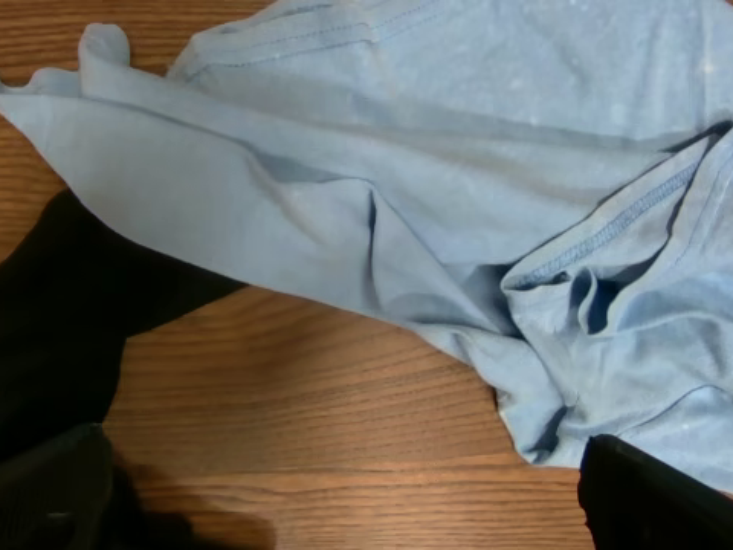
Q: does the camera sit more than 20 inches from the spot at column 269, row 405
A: nope
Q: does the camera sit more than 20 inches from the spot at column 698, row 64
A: nope
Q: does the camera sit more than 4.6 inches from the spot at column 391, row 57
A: yep
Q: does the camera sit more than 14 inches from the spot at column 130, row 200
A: nope
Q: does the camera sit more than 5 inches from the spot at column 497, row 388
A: yep
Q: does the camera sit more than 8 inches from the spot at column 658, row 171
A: yep
